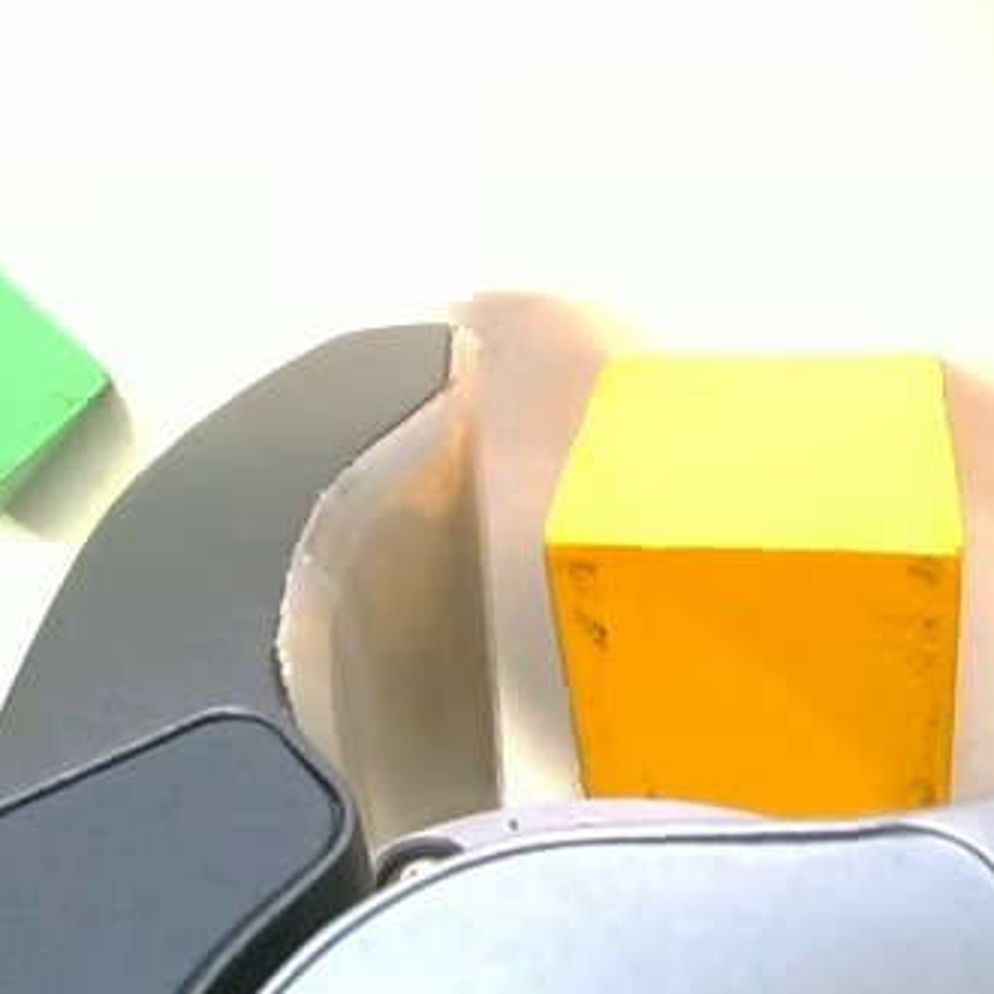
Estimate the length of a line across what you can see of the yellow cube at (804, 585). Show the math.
Physical span ≈ 3.9 cm
Opposite edges: (549, 585), (959, 585)
Apparent span = 959 - 549 = 410 px
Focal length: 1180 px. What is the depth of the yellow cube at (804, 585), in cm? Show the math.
Distance = focal length × physical span / apparent span = 1180 × 3.9 / 410 = 11.2 cm
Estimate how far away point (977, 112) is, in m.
0.12
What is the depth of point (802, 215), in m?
0.14
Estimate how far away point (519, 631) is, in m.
0.18
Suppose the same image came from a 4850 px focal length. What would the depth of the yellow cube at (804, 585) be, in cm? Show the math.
Distance = focal length × physical span / apparent span = 4850 × 3.9 / 410 = 46.1 cm
